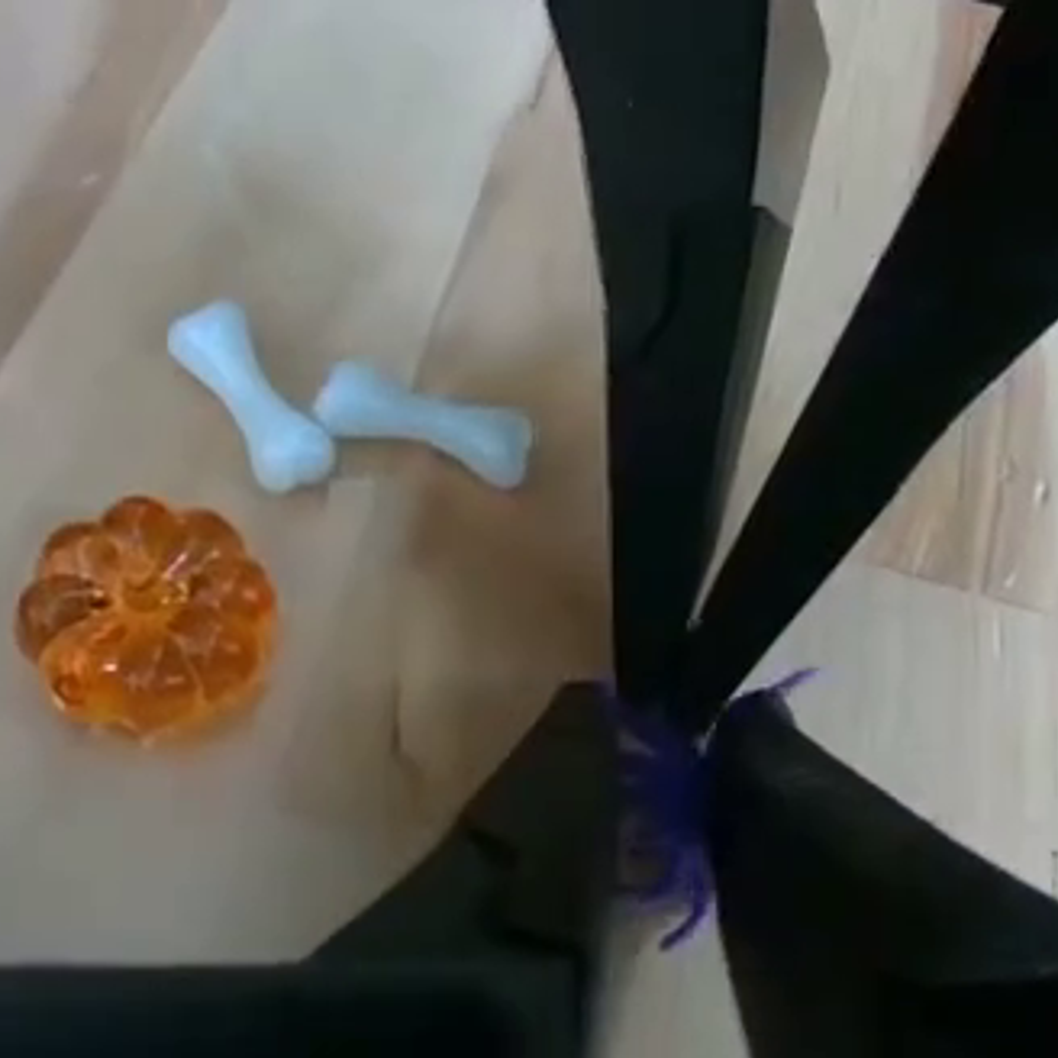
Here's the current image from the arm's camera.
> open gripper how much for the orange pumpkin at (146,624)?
About 2.0 centimeters.
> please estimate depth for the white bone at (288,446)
About 10.3 centimeters.
